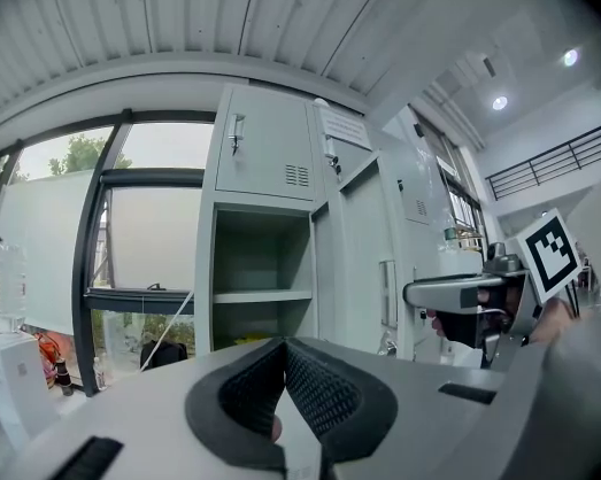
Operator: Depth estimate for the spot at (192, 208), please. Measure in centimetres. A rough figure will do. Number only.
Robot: 107
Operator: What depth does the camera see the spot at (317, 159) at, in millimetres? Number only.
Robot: 504
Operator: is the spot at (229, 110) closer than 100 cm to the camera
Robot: yes
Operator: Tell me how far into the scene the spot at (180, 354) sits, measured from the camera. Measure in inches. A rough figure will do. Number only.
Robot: 26
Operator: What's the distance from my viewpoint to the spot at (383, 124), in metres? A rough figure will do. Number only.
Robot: 1.58
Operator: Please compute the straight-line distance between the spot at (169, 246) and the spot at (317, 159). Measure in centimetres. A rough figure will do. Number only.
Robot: 108
